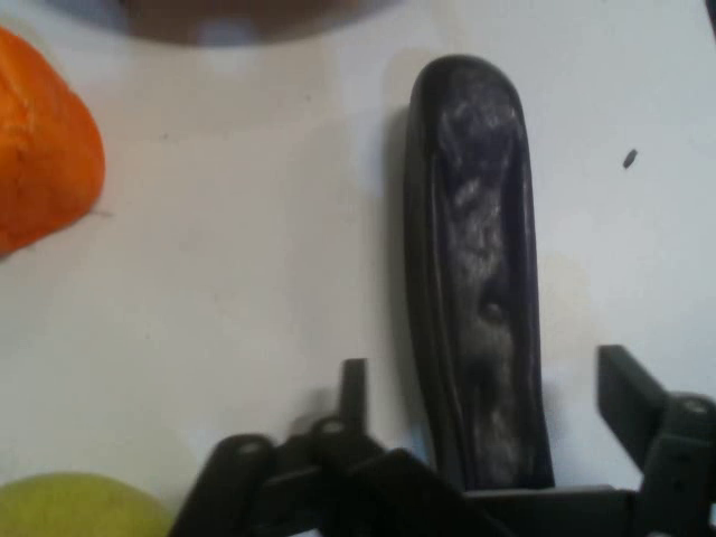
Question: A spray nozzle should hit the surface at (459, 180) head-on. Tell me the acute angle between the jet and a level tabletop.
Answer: 88 degrees

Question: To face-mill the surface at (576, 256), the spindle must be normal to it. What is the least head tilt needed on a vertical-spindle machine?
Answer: 0 degrees

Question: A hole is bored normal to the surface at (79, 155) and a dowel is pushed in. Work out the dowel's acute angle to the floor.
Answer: 9 degrees

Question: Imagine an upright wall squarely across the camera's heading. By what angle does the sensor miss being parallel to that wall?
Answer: 76 degrees

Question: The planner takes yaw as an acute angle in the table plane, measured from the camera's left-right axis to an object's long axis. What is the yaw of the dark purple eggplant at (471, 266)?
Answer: 89 degrees

